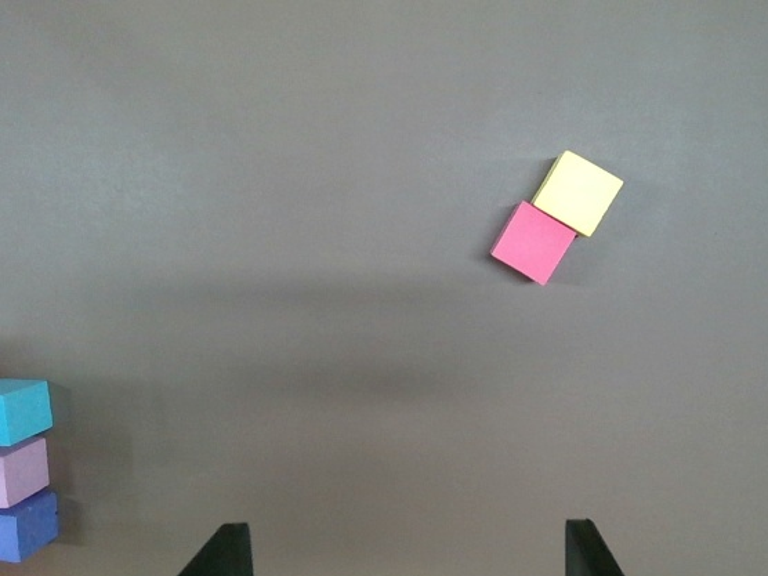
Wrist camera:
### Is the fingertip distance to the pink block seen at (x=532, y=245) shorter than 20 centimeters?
Nope

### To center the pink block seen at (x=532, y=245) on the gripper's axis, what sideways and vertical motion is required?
9.7 centimeters to the right, then 10.3 centimeters up

